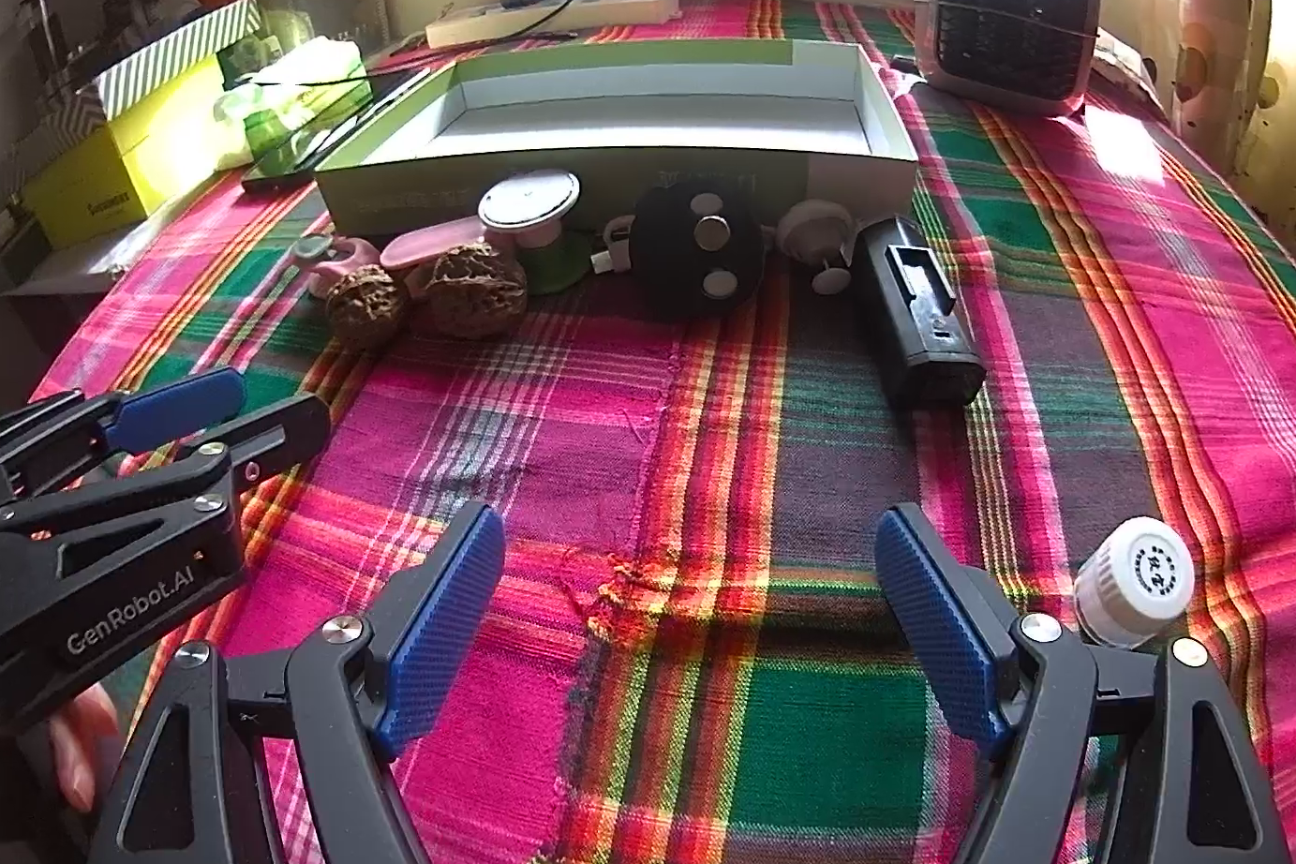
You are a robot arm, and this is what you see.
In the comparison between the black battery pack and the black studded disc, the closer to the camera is the black battery pack.
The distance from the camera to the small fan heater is twenty-five centimetres.
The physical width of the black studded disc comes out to four centimetres.
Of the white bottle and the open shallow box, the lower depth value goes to the white bottle.
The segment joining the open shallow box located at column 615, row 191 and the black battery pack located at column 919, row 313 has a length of eleven centimetres.
